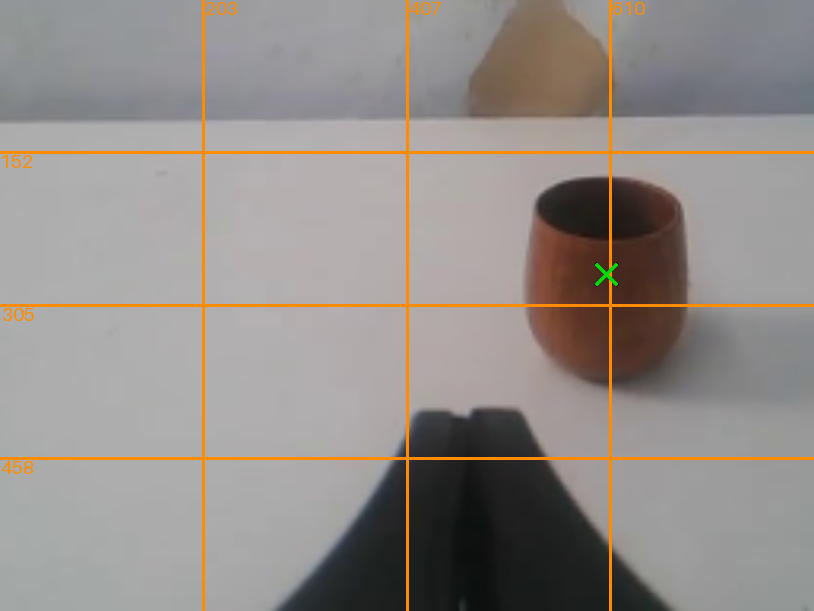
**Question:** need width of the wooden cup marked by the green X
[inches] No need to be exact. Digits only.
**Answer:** 3

